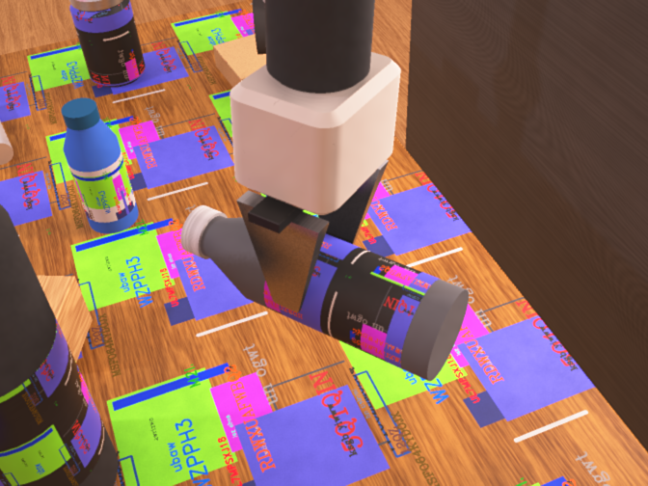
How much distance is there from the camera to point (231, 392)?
1.931 feet

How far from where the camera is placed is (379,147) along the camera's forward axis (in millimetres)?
367

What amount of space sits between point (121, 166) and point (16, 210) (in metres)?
0.141

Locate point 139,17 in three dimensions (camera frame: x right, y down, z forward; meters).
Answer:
(-0.642, -0.783, 2.627)

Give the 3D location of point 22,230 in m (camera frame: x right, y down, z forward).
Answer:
(-0.292, -0.012, 0.731)

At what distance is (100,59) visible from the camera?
0.873m

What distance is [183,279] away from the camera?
2.221 ft

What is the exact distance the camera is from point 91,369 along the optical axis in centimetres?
61.0

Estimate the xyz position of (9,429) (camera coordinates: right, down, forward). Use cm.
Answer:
(-17.8, 10.5, 42.6)

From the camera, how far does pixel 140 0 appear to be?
271.9 cm

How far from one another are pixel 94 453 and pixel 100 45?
20.55 inches

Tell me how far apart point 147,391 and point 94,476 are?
0.320 feet

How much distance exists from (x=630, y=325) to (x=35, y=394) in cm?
69.2

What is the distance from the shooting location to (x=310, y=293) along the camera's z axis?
0.401 meters

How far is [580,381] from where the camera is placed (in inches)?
22.97

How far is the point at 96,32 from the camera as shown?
84.8cm

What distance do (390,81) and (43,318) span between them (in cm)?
23.1
